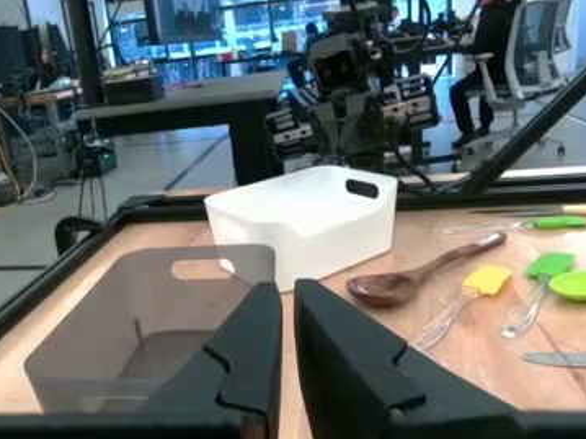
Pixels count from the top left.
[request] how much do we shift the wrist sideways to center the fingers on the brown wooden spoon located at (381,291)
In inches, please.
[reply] 5.0 right
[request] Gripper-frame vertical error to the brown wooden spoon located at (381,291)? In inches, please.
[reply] 7.3 down
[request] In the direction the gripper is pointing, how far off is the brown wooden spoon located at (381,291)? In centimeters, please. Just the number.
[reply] 33.7
